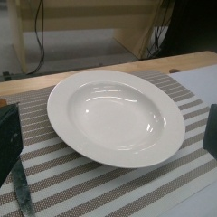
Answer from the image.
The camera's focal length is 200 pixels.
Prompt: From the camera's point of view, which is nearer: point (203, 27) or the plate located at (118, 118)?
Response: the plate located at (118, 118)

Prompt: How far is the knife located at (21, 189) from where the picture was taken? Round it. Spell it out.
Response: twenty-two centimetres

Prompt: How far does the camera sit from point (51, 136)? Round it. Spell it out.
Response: twenty-eight centimetres

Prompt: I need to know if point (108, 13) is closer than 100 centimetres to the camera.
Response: no

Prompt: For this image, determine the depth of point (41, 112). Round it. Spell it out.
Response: thirty-two centimetres

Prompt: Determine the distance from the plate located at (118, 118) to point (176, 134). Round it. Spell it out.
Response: nine centimetres

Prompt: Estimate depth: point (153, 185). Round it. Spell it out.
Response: twenty-six centimetres

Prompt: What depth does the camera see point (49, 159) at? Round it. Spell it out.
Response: twenty-five centimetres

